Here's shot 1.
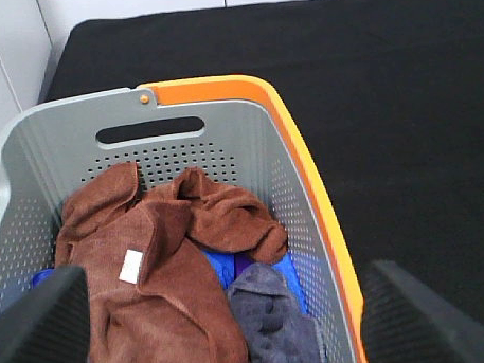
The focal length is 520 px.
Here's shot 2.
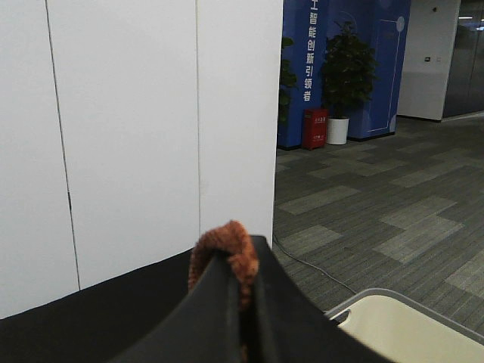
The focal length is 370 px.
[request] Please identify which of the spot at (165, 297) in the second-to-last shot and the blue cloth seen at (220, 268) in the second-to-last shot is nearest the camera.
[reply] the spot at (165, 297) in the second-to-last shot
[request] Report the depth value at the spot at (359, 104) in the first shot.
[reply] 80cm
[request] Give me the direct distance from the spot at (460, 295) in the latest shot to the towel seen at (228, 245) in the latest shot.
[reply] 246cm
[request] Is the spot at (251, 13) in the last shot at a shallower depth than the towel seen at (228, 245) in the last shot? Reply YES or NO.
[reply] NO
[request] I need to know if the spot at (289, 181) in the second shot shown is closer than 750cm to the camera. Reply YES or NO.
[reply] YES
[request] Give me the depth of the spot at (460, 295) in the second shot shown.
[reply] 211cm
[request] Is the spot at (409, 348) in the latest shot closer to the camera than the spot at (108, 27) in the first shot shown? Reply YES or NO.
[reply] YES
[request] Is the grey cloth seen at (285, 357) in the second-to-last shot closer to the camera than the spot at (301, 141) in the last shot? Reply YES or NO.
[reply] YES
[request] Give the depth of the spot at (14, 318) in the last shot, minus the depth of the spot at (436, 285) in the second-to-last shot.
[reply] 37cm
